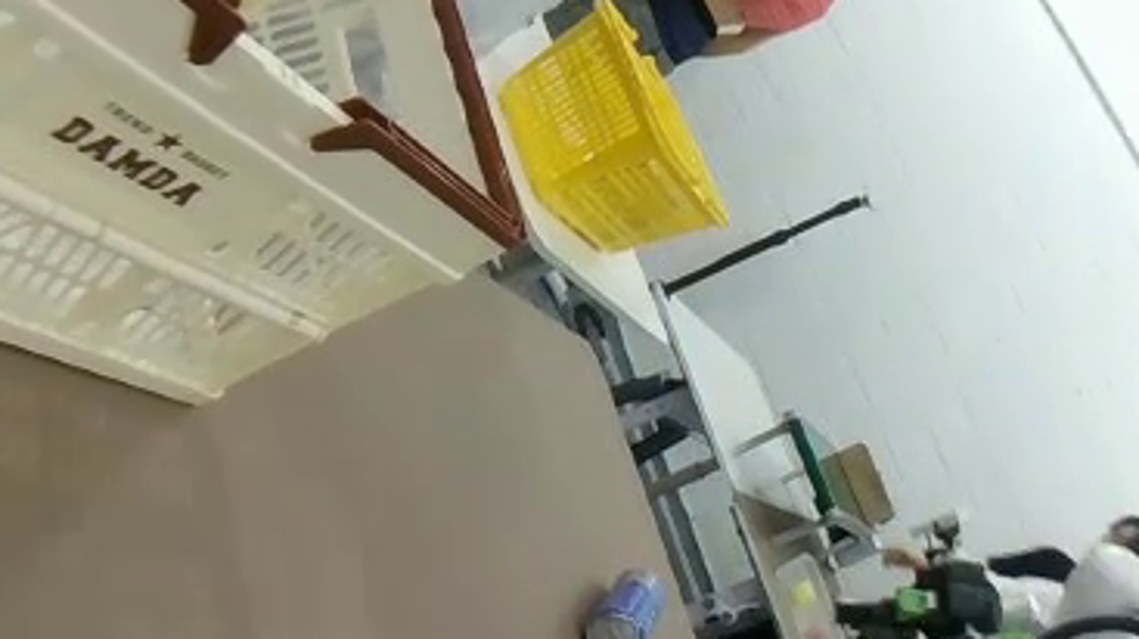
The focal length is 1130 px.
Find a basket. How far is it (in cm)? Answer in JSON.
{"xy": [612, 156], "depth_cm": 150.0}
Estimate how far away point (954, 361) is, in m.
4.474
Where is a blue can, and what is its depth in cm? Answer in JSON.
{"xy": [619, 628], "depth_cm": 97.3}
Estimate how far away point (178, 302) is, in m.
0.472
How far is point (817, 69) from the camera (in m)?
4.865
